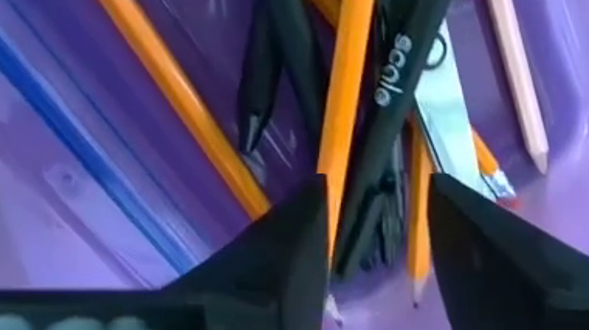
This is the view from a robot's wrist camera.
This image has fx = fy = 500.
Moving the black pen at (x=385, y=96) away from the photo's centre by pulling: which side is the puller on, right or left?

Right.

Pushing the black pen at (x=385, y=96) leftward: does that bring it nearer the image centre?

Yes.

